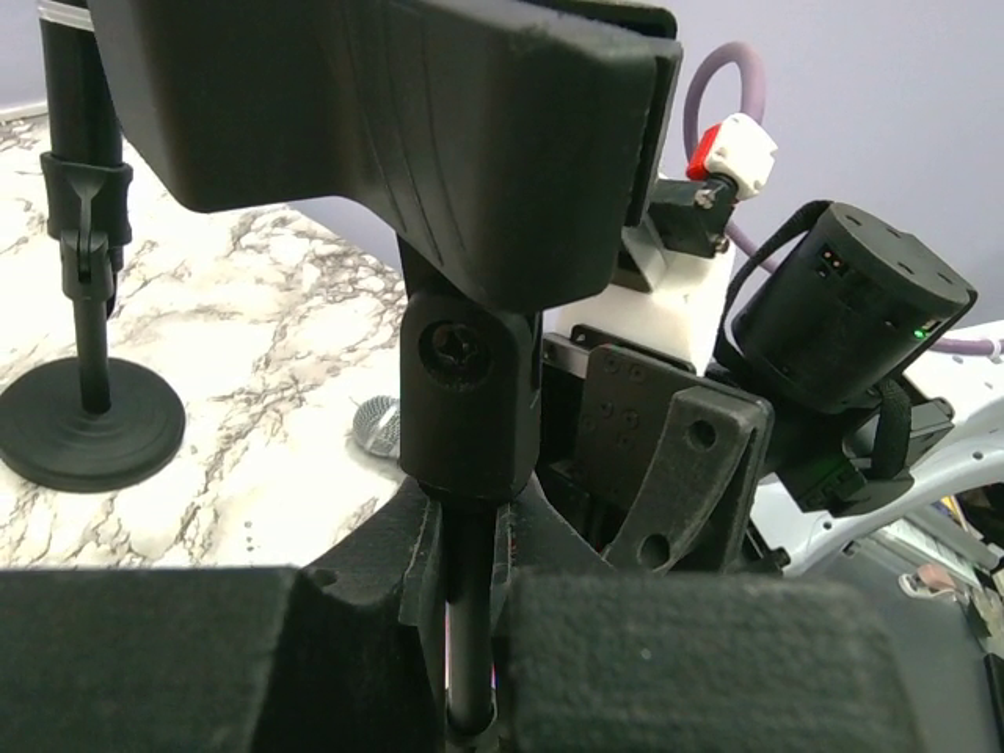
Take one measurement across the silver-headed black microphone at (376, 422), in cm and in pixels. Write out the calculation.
Real span: about 4.8 cm
Opposite edges: (376, 397), (376, 455)
Span in pixels = 455 - 397 = 58 px
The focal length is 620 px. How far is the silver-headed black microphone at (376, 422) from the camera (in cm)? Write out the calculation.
Depth = focal length * real span / span in pixels = 620 * 4.8 / 58 = 51.3 cm
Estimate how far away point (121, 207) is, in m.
0.348
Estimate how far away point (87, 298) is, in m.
0.341
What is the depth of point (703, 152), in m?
0.173
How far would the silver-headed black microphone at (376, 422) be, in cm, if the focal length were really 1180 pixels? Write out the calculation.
Depth = focal length * real span / span in pixels = 1180 * 4.8 / 58 = 97.7 cm
